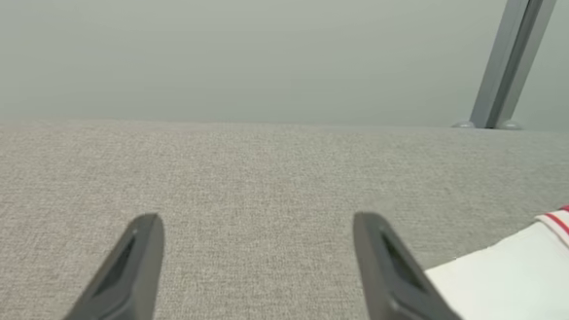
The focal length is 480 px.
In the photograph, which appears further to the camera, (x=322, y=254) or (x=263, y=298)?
(x=322, y=254)

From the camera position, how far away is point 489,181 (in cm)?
31.1

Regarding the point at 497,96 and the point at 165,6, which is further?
the point at 497,96

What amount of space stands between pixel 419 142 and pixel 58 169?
0.851 feet

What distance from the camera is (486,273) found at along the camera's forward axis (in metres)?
0.221

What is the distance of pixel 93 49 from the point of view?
621 mm

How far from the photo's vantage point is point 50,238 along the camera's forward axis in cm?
23.7

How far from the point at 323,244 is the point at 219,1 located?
44.2 centimetres

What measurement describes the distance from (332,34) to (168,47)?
8.34 inches

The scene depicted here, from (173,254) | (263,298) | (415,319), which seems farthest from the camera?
(173,254)

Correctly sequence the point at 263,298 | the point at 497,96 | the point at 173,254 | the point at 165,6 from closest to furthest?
the point at 263,298
the point at 173,254
the point at 165,6
the point at 497,96

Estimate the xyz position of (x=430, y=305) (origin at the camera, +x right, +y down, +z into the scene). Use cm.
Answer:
(2.4, 2.4, 7.7)

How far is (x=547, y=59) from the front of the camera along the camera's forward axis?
0.676m

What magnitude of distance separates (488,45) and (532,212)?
0.438 m

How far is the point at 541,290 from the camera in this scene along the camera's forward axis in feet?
0.709

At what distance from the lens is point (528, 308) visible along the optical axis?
206mm

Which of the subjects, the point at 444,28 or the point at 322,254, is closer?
the point at 322,254

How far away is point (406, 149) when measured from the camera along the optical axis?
1.178 feet

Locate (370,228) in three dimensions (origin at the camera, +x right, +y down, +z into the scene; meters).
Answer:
(0.018, 0.014, 0.098)

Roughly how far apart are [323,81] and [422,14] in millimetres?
150

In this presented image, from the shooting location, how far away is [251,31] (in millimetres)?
622

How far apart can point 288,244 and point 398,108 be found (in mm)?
492

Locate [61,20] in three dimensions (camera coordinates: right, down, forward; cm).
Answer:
(-27.8, -17.4, 59.9)
